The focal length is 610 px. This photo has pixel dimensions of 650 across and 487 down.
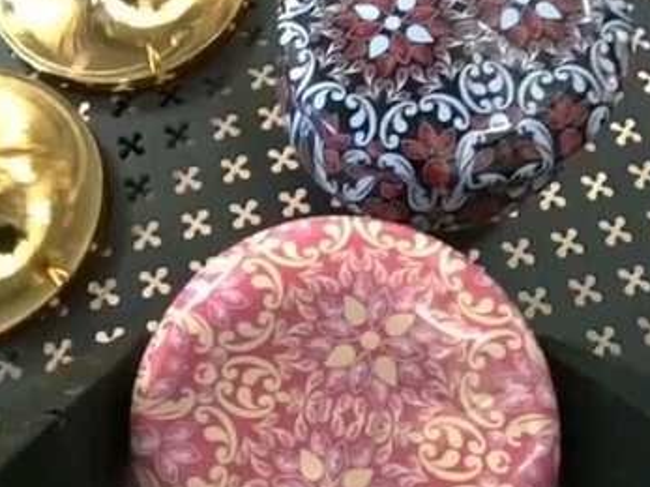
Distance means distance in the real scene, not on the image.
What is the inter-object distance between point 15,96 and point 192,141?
37mm

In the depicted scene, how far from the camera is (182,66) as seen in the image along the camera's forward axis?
0.130m

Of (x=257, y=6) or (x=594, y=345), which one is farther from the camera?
(x=257, y=6)

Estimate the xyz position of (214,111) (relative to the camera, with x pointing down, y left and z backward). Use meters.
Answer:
(-0.028, 0.024, -0.130)

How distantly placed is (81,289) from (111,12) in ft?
0.194

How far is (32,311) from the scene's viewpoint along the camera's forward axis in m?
0.113

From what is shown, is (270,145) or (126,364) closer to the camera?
(126,364)

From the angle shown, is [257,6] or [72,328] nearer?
[72,328]

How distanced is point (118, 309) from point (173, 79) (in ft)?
0.168

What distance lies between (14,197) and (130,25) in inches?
1.74

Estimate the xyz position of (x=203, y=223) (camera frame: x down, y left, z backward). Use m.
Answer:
(-0.004, 0.025, -0.122)

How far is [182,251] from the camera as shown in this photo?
0.394 feet

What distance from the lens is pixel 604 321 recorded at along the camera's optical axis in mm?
118

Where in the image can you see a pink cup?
[347,424]

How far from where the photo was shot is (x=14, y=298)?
0.112 meters

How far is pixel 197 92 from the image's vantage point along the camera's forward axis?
0.131 metres

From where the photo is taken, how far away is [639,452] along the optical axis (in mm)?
78

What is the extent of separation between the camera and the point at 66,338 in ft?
0.377
